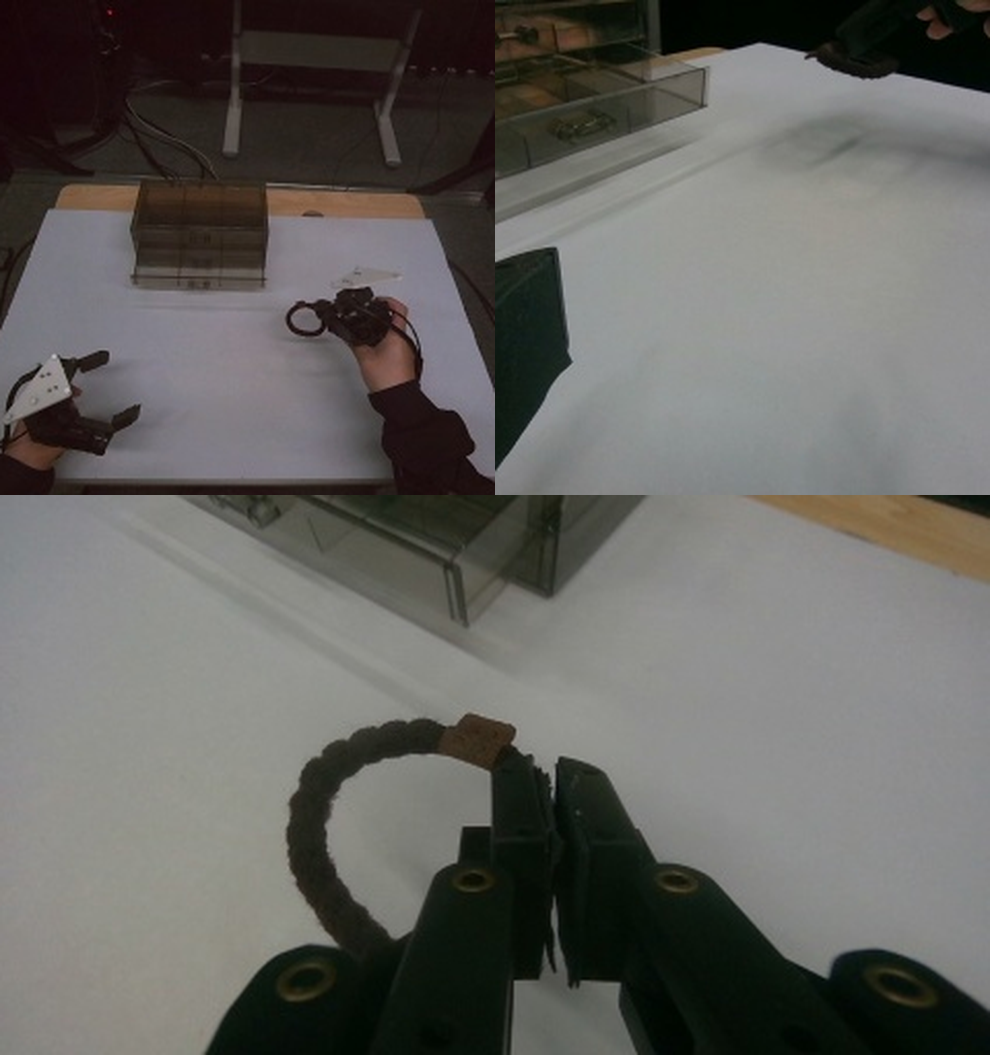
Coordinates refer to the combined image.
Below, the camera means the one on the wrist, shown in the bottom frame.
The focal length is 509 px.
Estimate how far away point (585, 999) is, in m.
0.165
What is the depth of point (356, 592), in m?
0.257
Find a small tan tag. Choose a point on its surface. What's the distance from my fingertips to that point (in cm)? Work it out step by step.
Where the fingertips would meet: at (534, 814), depth ≈ 11.2 cm
Small tan tag: at (475, 738), depth ≈ 9.9 cm
Ahead = object depth − fingertip depth = 9.9 − 11.2 = -1.3 cm
Right of the fingertips ≈ -1.2 cm
Down from the fingertips ≈ -1.6 cm
Total distance = √(ahead² + right² + down²) = √((-1.3)² + (-1.2)² + (-1.6)²) = 2.4 cm
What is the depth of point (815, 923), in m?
0.176
